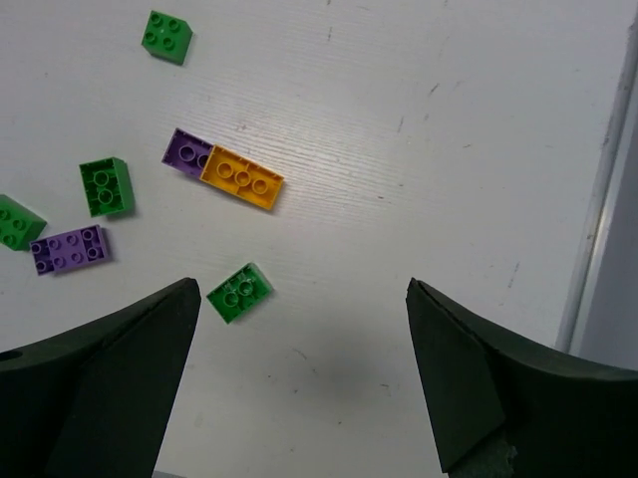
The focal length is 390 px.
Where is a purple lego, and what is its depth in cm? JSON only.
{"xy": [186, 154], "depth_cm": 33.5}
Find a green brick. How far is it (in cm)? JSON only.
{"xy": [105, 176], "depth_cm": 34.8}
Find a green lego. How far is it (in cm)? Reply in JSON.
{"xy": [166, 35], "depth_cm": 33.6}
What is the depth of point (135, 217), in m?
0.361
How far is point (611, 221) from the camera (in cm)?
36.2
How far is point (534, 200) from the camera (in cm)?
35.8
